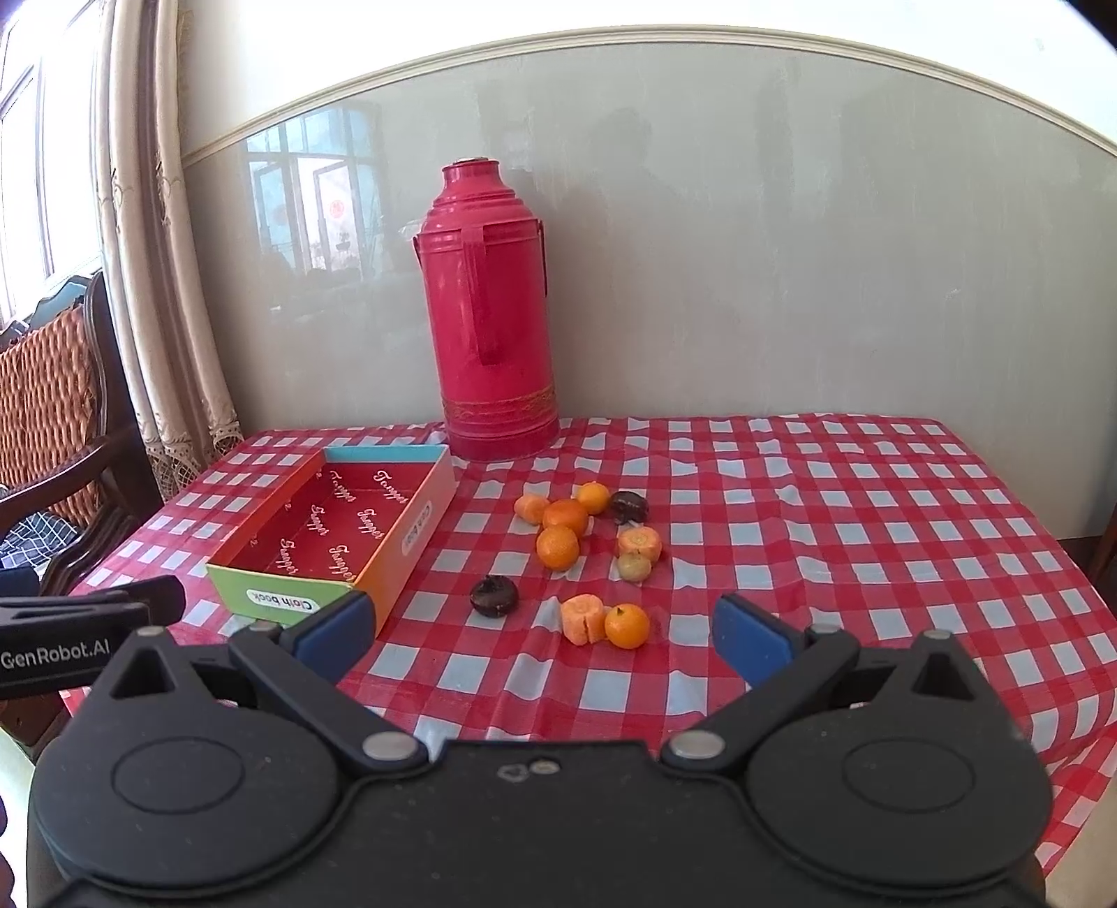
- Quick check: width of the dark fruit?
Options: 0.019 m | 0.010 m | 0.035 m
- 0.035 m
